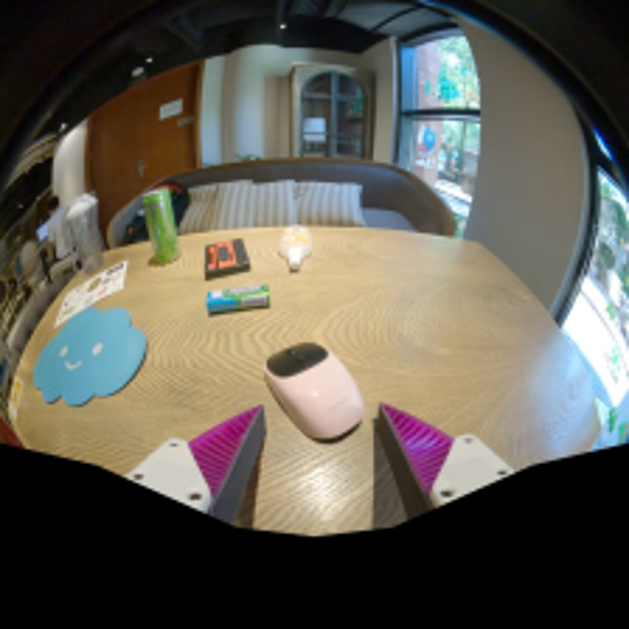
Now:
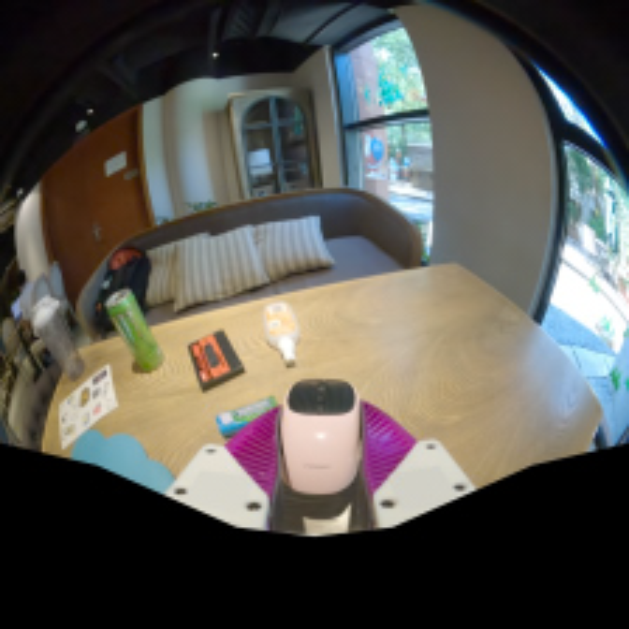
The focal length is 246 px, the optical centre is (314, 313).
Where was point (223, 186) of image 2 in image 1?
[274, 146]
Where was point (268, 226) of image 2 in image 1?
[310, 184]
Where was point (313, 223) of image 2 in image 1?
[353, 190]
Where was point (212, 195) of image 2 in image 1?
[262, 152]
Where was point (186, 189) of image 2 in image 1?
[238, 143]
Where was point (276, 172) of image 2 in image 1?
[329, 142]
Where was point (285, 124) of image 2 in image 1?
[344, 100]
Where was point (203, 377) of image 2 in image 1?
[210, 267]
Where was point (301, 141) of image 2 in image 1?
[359, 119]
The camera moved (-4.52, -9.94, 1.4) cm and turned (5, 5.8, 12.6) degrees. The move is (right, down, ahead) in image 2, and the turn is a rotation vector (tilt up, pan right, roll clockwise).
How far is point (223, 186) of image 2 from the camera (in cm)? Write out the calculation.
In image 1: (274, 146)
Lens distortion: too large to triangulate
Estimated depth ≈ 235.9 cm
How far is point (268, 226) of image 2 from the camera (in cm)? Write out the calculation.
In image 1: (310, 184)
Lens distortion: too large to triangulate
Estimated depth ≈ 127.9 cm
